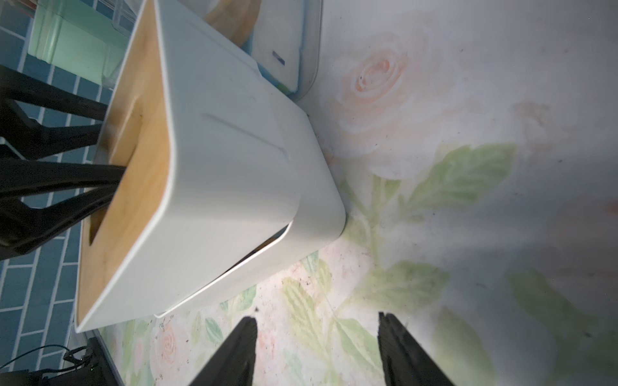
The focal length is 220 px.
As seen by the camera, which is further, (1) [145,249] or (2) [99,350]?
(2) [99,350]

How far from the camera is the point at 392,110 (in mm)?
152

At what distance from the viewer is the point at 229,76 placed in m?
0.11

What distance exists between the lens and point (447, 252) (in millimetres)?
122

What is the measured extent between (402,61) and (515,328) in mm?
159

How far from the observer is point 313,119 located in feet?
0.63

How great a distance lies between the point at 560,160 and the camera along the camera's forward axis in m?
0.10

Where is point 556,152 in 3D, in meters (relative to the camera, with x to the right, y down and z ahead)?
(0.115, -0.021, 0.102)

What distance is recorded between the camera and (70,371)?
1.217 feet

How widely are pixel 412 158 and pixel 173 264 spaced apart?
14.5 cm

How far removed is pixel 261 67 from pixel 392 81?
99mm

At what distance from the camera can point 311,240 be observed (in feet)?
0.45

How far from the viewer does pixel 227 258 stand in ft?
0.40

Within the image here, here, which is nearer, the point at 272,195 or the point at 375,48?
the point at 272,195

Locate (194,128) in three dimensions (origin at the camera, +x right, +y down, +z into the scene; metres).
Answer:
(-0.041, -0.023, 0.076)

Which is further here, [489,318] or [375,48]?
[375,48]

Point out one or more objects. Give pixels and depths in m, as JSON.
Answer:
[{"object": "cover", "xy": [217, 150], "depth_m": 0.079}]

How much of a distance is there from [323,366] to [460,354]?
88 millimetres
